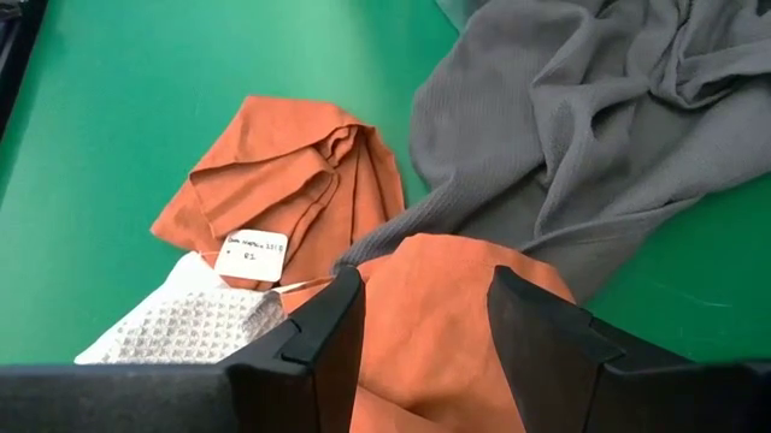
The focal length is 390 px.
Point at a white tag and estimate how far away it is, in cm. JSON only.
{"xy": [249, 259], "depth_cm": 28.3}
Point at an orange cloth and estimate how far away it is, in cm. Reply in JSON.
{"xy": [295, 175], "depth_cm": 29.4}
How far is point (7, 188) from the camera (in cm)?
36.0
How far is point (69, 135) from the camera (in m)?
0.371
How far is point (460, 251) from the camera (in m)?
0.189
